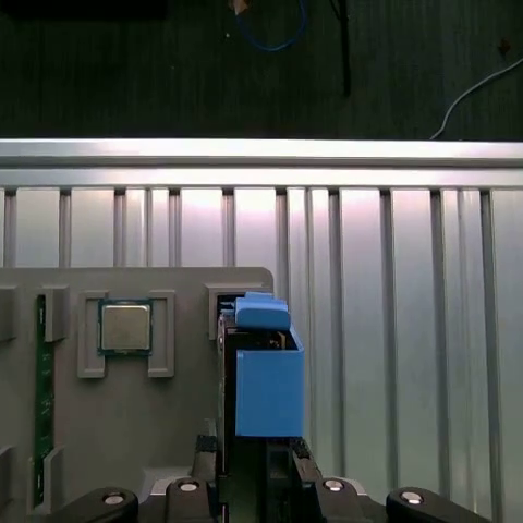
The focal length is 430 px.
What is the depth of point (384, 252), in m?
0.33
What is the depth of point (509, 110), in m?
1.19
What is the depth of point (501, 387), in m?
0.32
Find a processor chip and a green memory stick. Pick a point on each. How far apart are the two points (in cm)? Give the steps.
Processor chip: at (124, 325), depth ≈ 28.9 cm
Green memory stick: at (44, 403), depth ≈ 28.2 cm
Gap in the image plane ≈ 7.3 cm
Depth gap = 28.9 - 28.2 = 0.7 cm
Distance = √(gap in the image plane² + depth gap²) = √(7.3² + 0.7²) = 7.3 cm
